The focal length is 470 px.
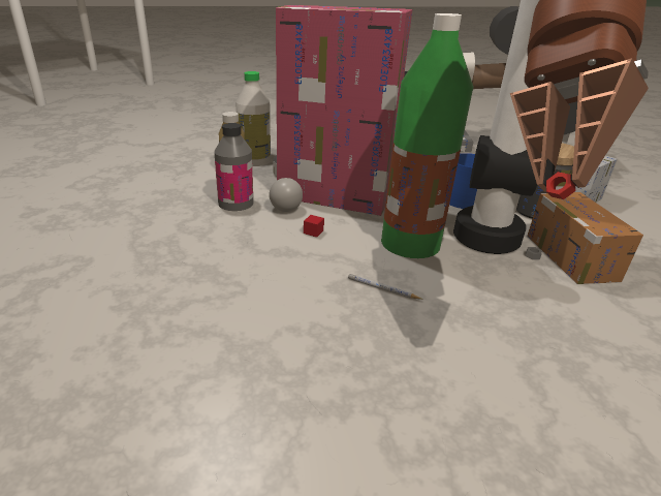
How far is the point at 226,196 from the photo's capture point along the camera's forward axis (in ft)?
2.526

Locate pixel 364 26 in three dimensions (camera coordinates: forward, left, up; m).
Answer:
(0.657, -0.046, 0.309)

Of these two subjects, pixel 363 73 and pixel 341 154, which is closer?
pixel 363 73

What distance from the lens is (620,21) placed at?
0.343 m

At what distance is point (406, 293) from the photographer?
23.55 inches

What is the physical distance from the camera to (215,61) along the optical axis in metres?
1.981

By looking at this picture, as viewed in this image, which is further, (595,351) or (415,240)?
(415,240)

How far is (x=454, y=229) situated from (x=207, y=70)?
4.696ft

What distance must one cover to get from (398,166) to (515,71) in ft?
0.604

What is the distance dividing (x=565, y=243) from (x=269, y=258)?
40.8 centimetres

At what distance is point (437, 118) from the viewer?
579mm

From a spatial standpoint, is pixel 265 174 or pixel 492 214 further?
pixel 265 174

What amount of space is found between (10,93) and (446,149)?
1.476m

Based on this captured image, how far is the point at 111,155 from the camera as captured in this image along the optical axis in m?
0.982

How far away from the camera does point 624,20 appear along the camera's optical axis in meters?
0.343

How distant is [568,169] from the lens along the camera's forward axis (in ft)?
2.472

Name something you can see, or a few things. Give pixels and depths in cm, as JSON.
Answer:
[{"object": "box", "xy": [584, 238], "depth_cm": 63.3}, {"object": "bottle", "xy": [255, 118], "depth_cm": 90.9}]

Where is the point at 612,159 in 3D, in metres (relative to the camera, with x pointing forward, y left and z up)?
(0.846, -0.482, 0.151)
